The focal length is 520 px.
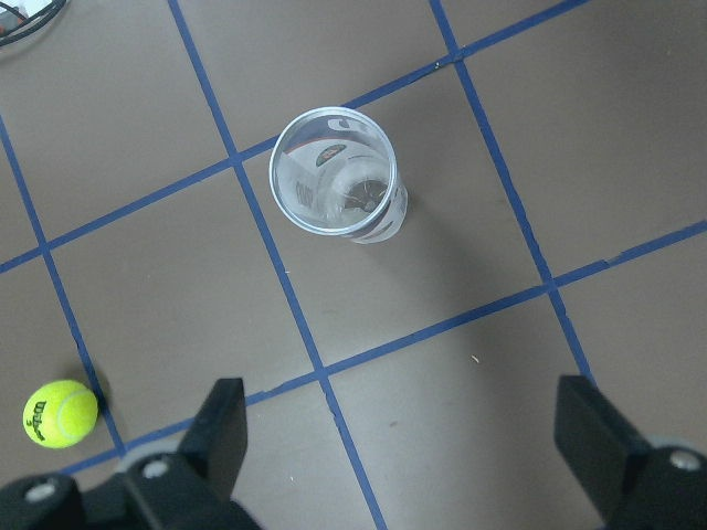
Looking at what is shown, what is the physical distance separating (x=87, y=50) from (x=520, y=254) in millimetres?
503

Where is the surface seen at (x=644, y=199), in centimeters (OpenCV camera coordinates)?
(25.9, -5.9, 47.5)

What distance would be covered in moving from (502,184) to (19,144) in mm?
521

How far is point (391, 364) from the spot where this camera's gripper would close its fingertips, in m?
0.358

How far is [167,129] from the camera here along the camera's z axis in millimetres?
542

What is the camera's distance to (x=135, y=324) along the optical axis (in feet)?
1.807

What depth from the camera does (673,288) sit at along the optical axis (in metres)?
0.472

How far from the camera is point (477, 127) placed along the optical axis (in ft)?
1.626

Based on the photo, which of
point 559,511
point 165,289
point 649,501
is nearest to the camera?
point 649,501

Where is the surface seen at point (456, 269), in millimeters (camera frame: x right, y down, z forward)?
(91, 7, 500)

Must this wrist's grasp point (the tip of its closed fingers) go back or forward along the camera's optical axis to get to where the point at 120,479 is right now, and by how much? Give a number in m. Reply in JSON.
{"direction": "back", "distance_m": 0.063}

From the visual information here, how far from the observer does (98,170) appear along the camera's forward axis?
21.83 inches

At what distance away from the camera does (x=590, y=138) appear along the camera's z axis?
18.93 inches

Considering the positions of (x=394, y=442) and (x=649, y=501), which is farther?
(x=394, y=442)

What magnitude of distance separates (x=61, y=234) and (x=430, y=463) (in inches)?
18.08

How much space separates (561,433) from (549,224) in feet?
1.238

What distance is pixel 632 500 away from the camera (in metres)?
0.083

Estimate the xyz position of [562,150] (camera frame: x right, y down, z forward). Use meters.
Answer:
(0.188, -0.106, 0.484)

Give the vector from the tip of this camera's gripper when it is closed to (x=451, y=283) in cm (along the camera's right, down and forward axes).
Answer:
(7.4, -1.9, 34.2)

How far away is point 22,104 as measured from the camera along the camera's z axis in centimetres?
56.7

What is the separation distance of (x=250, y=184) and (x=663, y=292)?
0.410 metres

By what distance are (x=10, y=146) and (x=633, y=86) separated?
64.8 cm

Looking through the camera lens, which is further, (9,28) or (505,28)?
(9,28)

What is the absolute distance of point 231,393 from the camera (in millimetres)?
132

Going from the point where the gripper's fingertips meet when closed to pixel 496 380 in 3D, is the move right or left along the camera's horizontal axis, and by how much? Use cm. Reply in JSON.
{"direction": "right", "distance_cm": 11.7}

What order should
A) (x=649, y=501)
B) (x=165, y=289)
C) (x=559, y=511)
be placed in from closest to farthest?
(x=649, y=501) → (x=559, y=511) → (x=165, y=289)
